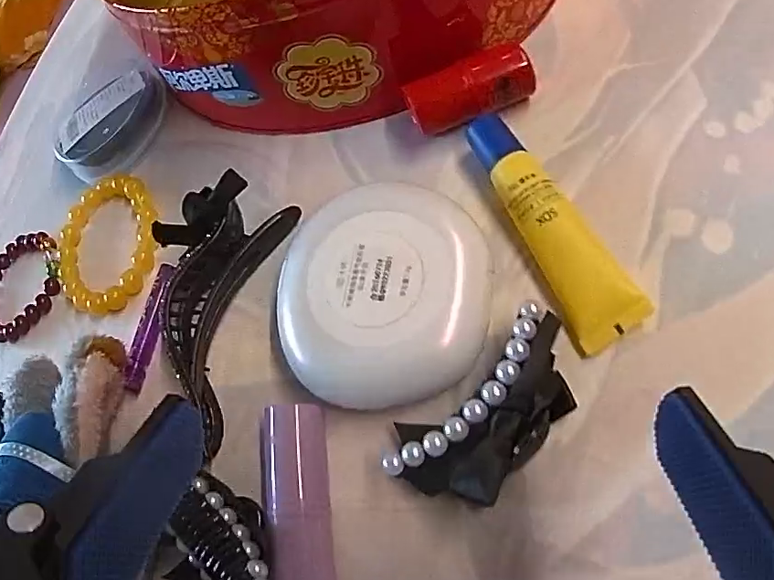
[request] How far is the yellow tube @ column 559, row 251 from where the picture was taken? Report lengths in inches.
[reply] Looking through the camera, the yellow tube @ column 559, row 251 is about 7.7 inches away.
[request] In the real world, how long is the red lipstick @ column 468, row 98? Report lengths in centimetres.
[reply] A ruler laid along the red lipstick @ column 468, row 98 would read about 5.5 centimetres.
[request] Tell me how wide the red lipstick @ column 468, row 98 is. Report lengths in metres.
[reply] The real-world width of the red lipstick @ column 468, row 98 is close to 0.025 metres.
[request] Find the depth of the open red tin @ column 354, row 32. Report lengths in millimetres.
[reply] In this image, the depth of the open red tin @ column 354, row 32 is roughly 204 millimetres.
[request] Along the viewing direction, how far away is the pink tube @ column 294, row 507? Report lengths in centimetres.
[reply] The distance between the lens and the pink tube @ column 294, row 507 is 16.2 centimetres.
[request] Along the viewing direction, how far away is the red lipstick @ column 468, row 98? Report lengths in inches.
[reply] The z-distance from the camera to the red lipstick @ column 468, row 98 is 8.8 inches.
